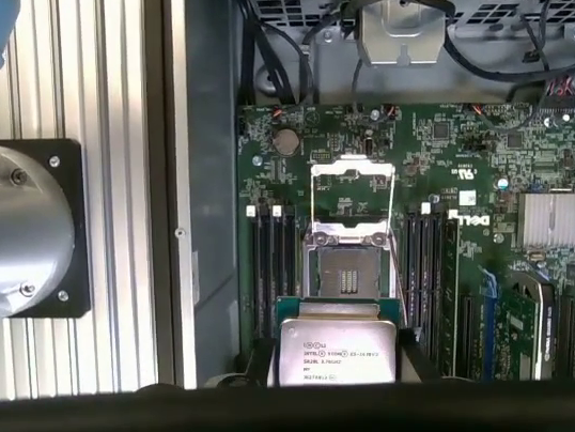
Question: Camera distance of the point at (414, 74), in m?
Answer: 0.344

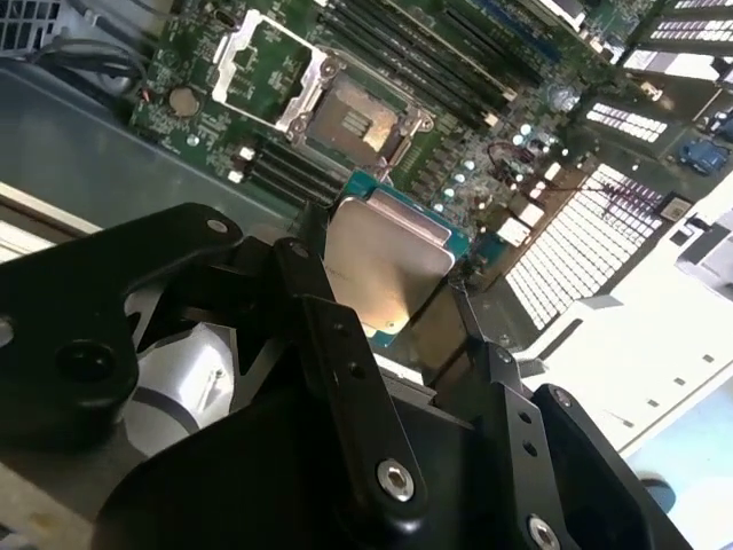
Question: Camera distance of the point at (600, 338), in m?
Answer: 0.488

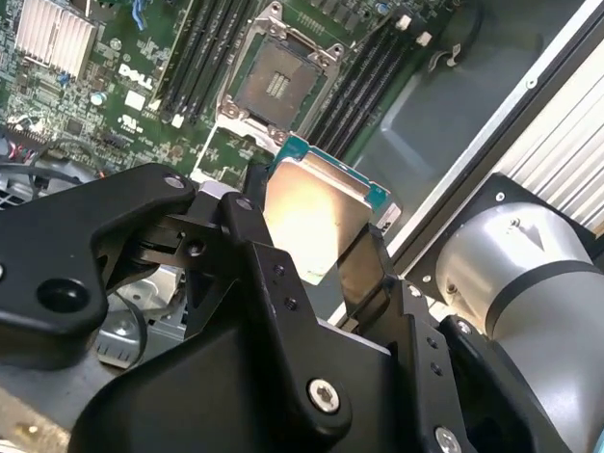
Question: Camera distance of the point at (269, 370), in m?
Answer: 0.069

